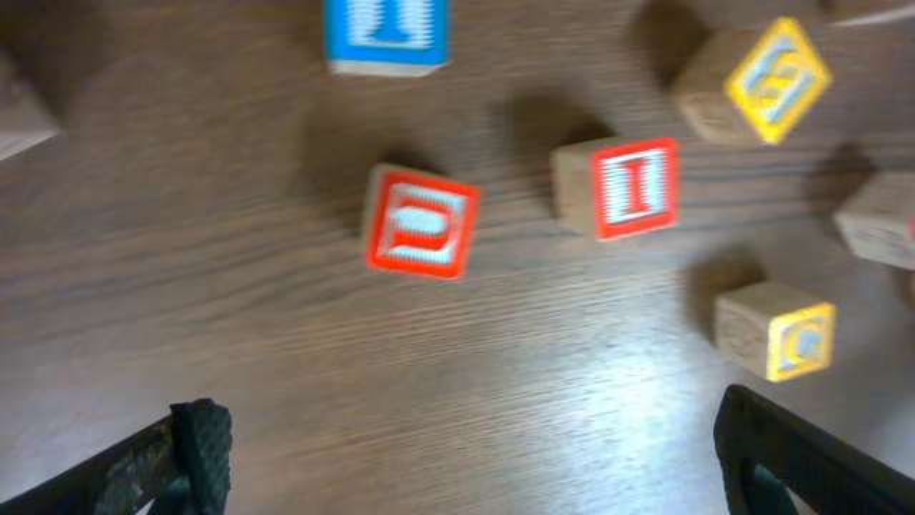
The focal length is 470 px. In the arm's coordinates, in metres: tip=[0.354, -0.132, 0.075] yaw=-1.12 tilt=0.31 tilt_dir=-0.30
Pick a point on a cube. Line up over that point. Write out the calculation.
Cube: at (615, 172)
Going straight down, the gripper lands at: (407, 295)
Gap right in the picture ≈ 0.065 m
Gap up in the picture ≈ 0.047 m
Picture right, in the arm's axes = (cos(yaw), sin(yaw)) = (cos(-1.12), sin(-1.12)) = (0.436, -0.900)
Picture up, in the arm's axes = (-sin(yaw), cos(yaw)) = (0.900, 0.436)
Move = gap right × picture right + gap up × picture up = 0.065 × (0.436, -0.900) + 0.047 × (0.900, 0.436) = (0.071, -0.038) m
Target = tip + move = (0.354, -0.132) + (0.071, -0.038) = (0.425, -0.170) m
Distance to move = √(0.071² + (-0.038)²) = 0.081 m
Lined up to begin with (within 0.02 m)? 0.081 ≥ 0.02, so no
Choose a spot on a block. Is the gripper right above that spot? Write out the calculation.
Block: at (774, 321)
Going straight down, the gripper lands at: (407, 295)
Gap right in the picture ≈ 0.145 m
Gap up in the picture ≈ -0.011 m
Picture right, in the arm's axes = (cos(yaw), sin(yaw)) = (cos(-1.12), sin(-1.12)) = (0.436, -0.900)
Picture up, in the arm's axes = (-sin(yaw), cos(yaw)) = (0.900, 0.436)
Move = gap right × picture right + gap up × picture up = 0.145 × (0.436, -0.900) + (-0.011) × (0.900, 0.436) = (0.053, -0.135) m
Target = tip + move = (0.354, -0.132) + (0.053, -0.135) = (0.407, -0.267) m
Distance to move = √(0.053² + (-0.135)²) = 0.145 m
Lined up (within 0.02 m)? 0.145 ≥ 0.02, so no
